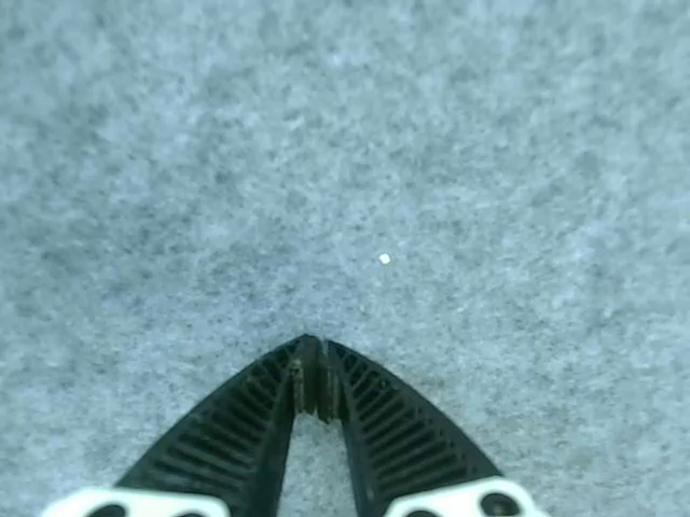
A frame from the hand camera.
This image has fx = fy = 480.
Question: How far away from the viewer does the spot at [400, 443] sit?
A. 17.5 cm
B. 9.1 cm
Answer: B

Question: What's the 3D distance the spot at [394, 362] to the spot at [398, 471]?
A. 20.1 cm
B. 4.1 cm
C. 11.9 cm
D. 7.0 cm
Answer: D

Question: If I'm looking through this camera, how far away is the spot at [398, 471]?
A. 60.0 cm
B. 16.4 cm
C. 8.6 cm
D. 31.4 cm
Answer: C

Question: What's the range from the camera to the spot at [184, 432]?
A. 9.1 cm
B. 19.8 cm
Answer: A

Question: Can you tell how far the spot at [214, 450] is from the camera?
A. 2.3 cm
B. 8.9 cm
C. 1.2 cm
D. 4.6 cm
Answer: B

